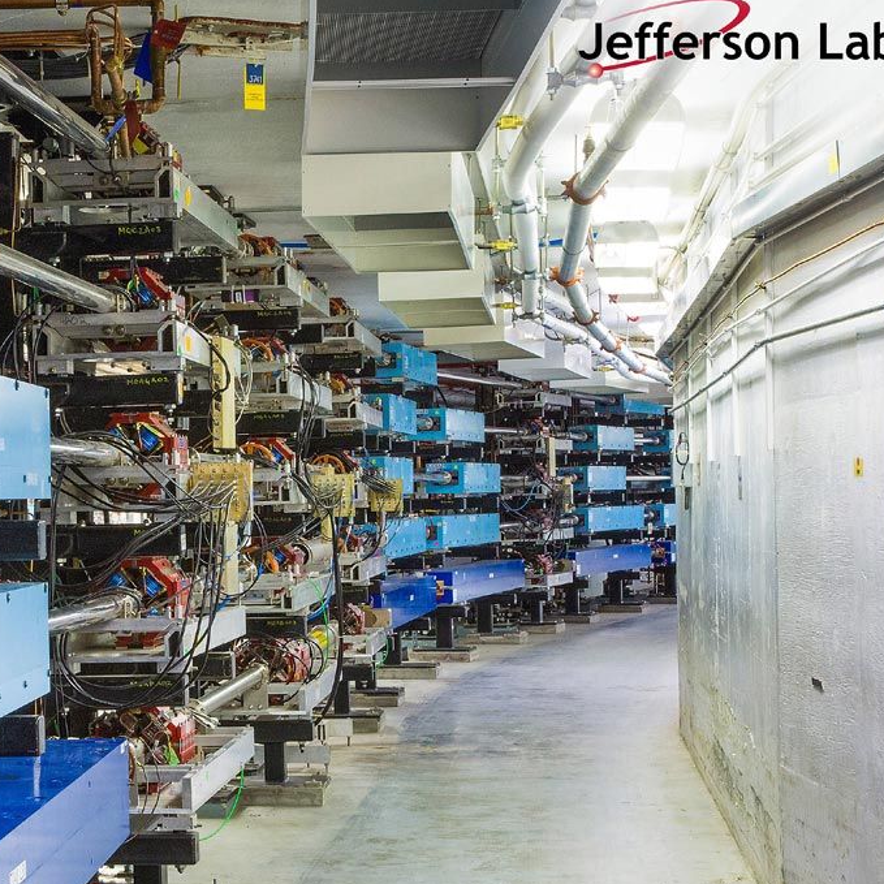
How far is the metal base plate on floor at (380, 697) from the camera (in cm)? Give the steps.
Edges: (357, 697), (404, 696)
True size ≈ 34.6 cm
Size in the image = √((404 - 357)² + (697 - 696)²) = 47 px
Focal length ≈ 1420 px
Distance = focal length · true size / size in the image = 1420 · 34.6 / 47 = 1045.4 cm
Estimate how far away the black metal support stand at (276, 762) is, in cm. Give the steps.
Edges: (273, 740), (275, 784)
True size ≈ 22.6 cm
Size in the image = √((275 - 273)² + (784 - 740)²) = 44 px
Distance = focal length · true size / size in the image = 1420 · 22.6 / 44 = 729.4 cm
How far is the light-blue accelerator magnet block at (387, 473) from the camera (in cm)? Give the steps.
Edges: (363, 458), (413, 491)
True size ≈ 43.7 cm
Size in the image = √((413 - 363)² + (491 - 458)²) = 60 px
Distance = focal length · true size / size in the image = 1420 · 43.7 / 60 = 1034.2 cm
